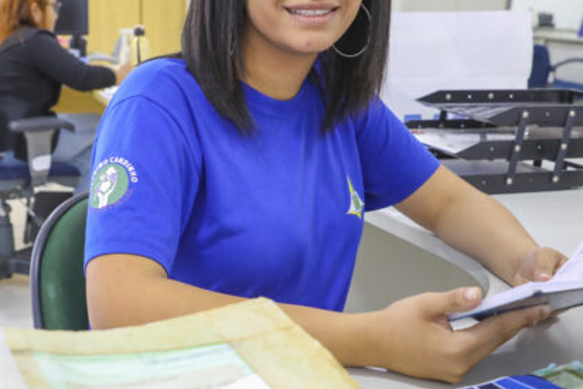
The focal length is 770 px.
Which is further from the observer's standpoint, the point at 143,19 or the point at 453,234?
the point at 143,19

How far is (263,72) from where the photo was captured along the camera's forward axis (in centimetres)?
101

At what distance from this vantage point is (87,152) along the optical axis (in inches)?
120

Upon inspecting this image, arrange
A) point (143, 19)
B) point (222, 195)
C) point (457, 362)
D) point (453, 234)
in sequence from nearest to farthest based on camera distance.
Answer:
point (457, 362), point (222, 195), point (453, 234), point (143, 19)

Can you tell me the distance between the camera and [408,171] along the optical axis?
3.94ft

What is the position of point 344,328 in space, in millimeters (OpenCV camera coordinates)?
(54, 137, 790)

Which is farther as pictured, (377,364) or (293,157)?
(293,157)

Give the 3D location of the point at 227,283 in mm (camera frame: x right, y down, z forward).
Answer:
(-81, 112, 969)

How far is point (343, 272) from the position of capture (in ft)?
3.56

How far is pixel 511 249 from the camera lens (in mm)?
1092

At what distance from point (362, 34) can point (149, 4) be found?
16.0 feet

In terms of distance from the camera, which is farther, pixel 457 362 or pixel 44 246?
pixel 44 246

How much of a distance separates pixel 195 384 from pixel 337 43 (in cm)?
76

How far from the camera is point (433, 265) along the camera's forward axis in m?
1.62

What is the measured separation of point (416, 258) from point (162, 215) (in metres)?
0.95

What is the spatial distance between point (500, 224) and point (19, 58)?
7.38 ft

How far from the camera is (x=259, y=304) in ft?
1.66

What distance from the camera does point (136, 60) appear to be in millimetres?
3640

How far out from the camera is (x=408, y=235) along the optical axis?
4.27 ft

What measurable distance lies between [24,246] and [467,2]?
2.60m

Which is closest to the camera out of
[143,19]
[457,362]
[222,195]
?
[457,362]

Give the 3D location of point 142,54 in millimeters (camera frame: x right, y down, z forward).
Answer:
(-712, -668, 3632)

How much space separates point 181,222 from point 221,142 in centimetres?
11
